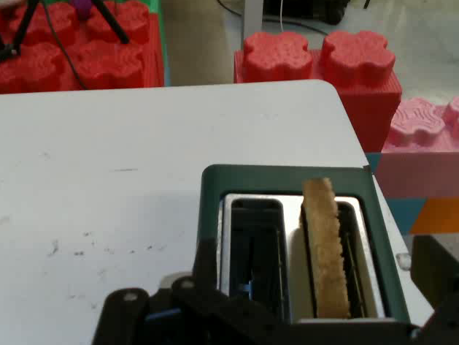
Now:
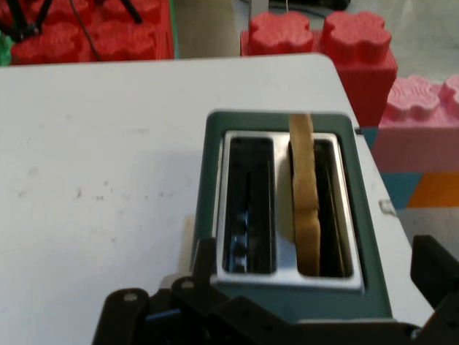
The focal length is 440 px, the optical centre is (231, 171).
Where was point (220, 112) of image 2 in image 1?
[219, 166]
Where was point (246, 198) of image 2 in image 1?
[249, 265]
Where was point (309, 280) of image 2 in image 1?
out of view
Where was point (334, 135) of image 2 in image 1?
[355, 199]
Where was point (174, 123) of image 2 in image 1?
[164, 161]
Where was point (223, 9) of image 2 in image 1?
[214, 23]
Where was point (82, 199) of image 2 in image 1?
[58, 254]
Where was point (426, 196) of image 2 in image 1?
[429, 221]
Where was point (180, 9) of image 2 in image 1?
[170, 22]
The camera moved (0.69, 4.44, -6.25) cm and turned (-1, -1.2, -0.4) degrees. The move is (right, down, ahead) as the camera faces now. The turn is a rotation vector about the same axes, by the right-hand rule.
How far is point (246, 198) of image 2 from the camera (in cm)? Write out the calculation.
Match in image 1: (249, 265)
Lens distortion: small
With the camera's turn undone = (249, 265) rotated by (1, 1.2, 0.4) degrees = (258, 257)
Parallax in y = 257 - 198 = 59 px
Pixels from centre = 257 - 171 = 86 px
Depth = (focal length * move down - pixels from centre * move ahead) / parallax = (440 * 4.44 - 86 * (-6.25)) / 59 = (1953.6 - (-537.5)) / 59 = 2491.1 / 59 = 42.2 cm
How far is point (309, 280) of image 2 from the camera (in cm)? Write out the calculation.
Match in image 1: out of view, so can't triangulate
Depth ~ 27.8 cm
